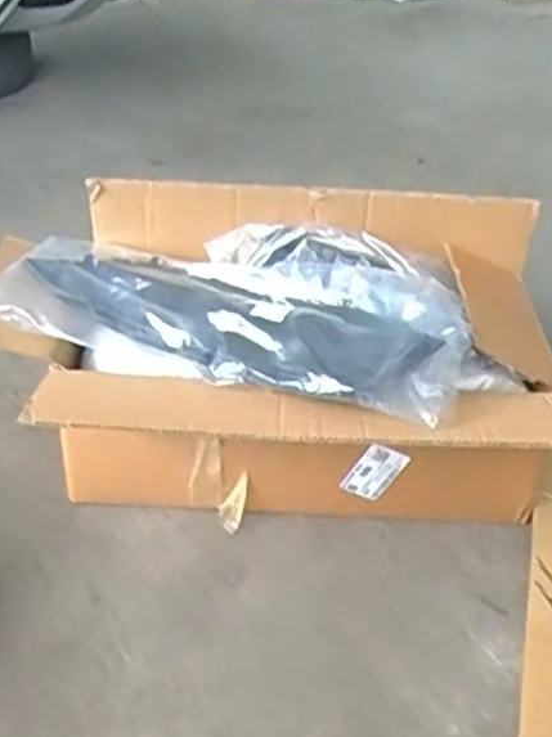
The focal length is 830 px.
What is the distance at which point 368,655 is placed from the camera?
0.95 m

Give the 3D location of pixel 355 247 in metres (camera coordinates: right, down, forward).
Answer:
(0.106, -0.161, 1.109)

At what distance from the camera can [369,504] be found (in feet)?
3.68

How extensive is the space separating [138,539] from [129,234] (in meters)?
0.43

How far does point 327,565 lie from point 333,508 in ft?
0.28

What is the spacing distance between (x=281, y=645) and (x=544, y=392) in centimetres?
43.0

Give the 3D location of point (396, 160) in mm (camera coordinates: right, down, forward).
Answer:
(271, -468, 1867)

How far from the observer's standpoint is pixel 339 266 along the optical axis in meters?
1.09

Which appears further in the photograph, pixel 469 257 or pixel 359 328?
pixel 469 257

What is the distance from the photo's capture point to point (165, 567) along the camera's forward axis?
1057 millimetres

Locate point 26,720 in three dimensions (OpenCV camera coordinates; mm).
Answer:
(-268, 378, 898)

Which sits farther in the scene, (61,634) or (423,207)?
(423,207)

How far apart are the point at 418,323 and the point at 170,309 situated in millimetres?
305

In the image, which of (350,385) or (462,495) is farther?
(462,495)

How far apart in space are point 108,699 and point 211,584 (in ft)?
0.62

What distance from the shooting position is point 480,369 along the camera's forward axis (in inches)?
40.98

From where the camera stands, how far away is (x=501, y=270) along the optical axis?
1131mm

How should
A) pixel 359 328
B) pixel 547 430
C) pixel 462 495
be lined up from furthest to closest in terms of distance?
1. pixel 462 495
2. pixel 359 328
3. pixel 547 430

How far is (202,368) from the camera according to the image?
99.5 cm

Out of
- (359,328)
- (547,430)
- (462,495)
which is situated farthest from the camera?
(462,495)

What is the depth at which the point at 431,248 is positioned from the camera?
1145mm

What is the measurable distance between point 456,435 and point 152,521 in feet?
1.45

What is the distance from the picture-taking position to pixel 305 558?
3.517ft
